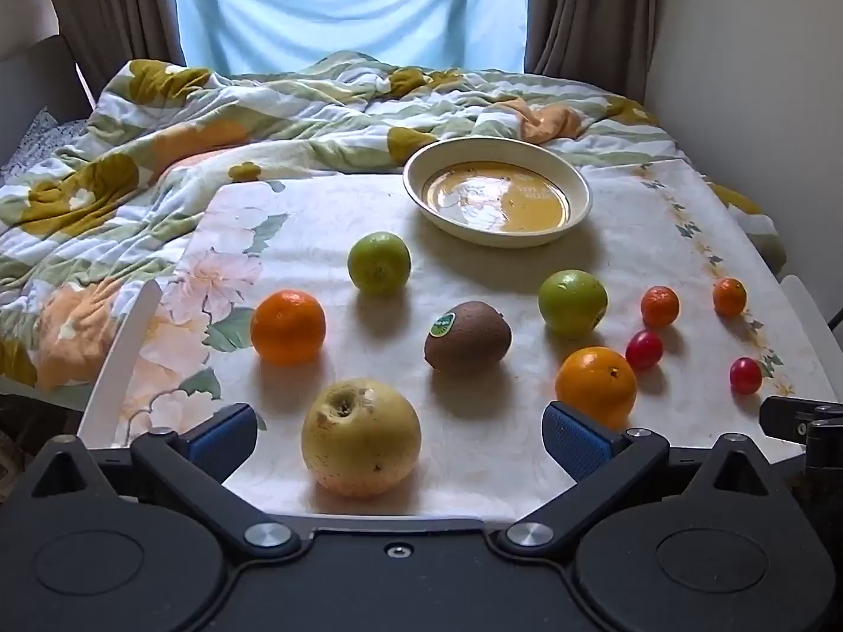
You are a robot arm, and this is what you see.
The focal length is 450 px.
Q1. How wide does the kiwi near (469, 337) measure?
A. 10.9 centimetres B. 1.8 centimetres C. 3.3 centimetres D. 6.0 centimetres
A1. D. 6.0 centimetres

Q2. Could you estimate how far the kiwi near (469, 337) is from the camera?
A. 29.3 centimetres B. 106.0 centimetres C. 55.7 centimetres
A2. A. 29.3 centimetres

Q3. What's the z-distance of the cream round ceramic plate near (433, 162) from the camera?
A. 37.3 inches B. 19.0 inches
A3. B. 19.0 inches

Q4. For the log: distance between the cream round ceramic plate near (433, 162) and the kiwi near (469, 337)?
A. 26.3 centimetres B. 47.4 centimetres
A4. A. 26.3 centimetres

